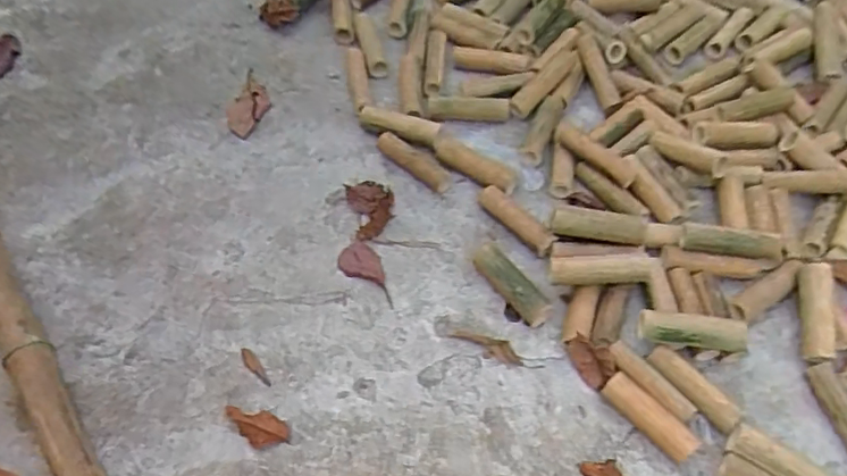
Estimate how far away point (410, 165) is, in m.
1.40
